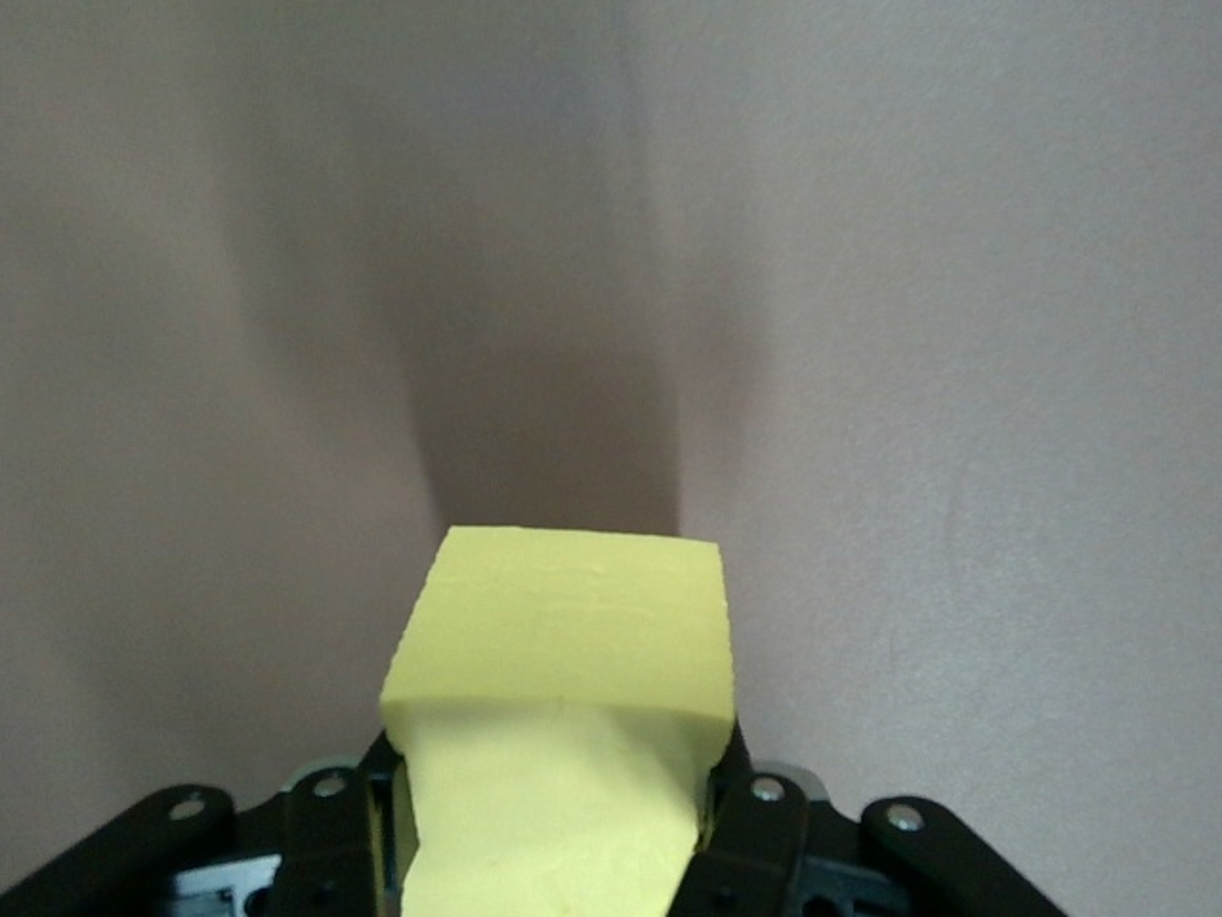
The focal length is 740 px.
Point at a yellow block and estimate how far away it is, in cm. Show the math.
Position in the image: (558, 696)
Edges: (384, 722), (732, 722)
Apparent size = 732 - 384 = 348 px
Actual size ≈ 5.9 cm
Depth = focal length × actual size / apparent size = 740 × 5.9 / 348 = 12.5 cm
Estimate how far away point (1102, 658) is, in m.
0.200
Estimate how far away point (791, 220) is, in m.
0.185
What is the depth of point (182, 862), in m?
0.100
